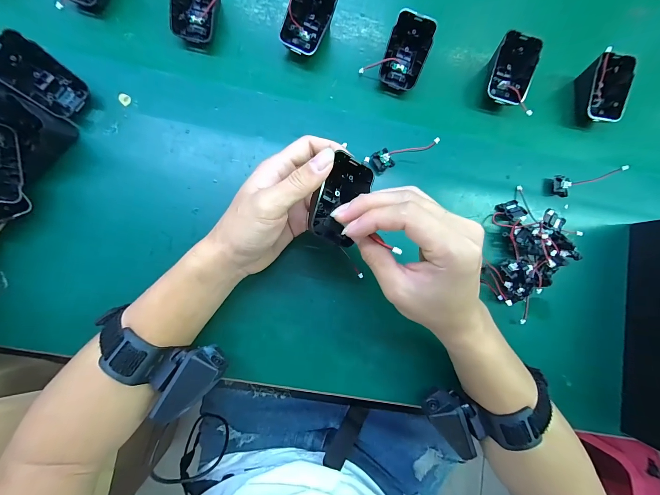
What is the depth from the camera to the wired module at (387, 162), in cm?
30.2
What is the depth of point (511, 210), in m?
0.31
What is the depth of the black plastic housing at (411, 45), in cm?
31.7
